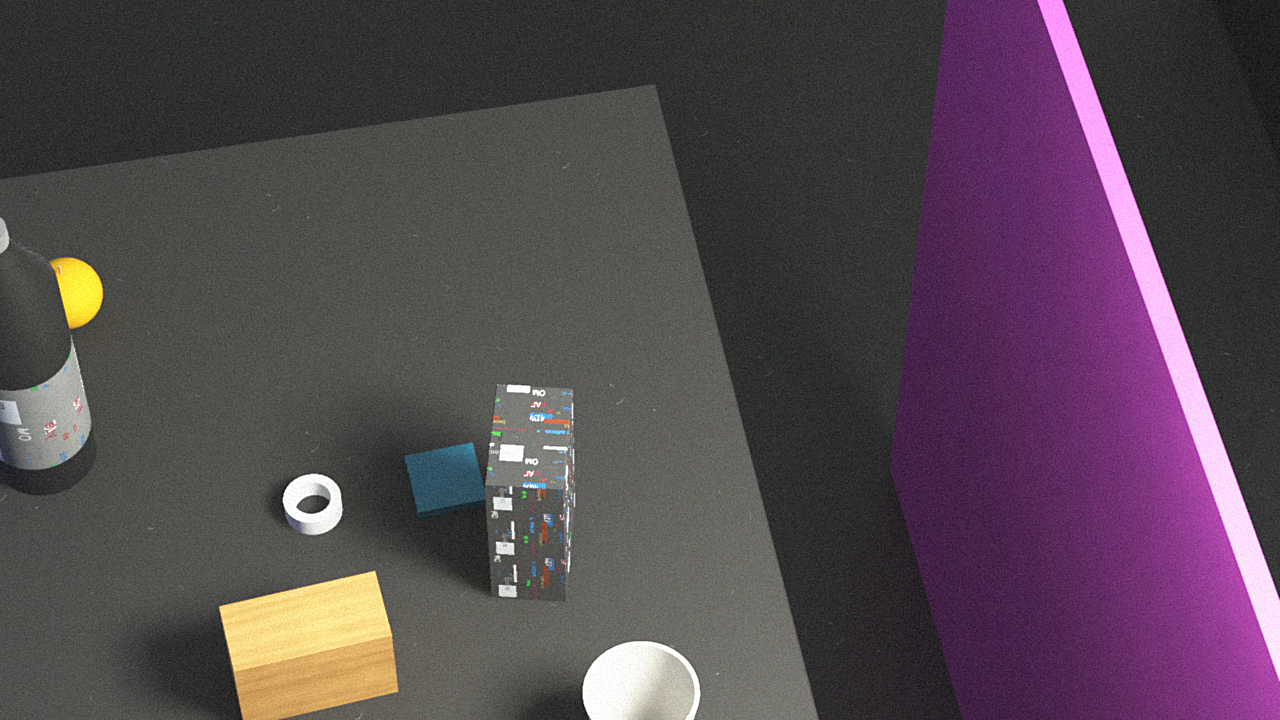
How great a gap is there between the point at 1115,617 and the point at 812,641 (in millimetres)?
807

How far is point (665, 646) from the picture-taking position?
2.505 meters

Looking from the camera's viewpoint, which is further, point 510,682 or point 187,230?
point 187,230

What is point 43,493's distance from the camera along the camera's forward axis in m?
2.702

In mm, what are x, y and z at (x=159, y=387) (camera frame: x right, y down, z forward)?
(-417, 24, 2770)

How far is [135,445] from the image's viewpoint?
273.5 centimetres

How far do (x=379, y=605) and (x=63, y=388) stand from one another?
0.323 m

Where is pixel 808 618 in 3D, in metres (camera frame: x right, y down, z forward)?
(0.185, 0.283, 3.498)

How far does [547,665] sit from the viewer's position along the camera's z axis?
261.1 centimetres

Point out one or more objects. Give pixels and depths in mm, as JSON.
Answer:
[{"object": "box", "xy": [530, 492], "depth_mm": 2513}]

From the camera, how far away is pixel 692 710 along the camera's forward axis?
2472 mm

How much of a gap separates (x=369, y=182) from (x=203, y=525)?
1.278 feet

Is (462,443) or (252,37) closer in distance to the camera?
(462,443)

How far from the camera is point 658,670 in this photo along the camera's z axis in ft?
8.283

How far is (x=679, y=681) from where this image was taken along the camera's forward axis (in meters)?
2.516

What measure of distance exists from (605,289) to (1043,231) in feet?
1.282

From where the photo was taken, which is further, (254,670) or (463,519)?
(463,519)

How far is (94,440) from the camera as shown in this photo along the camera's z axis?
8.920 feet
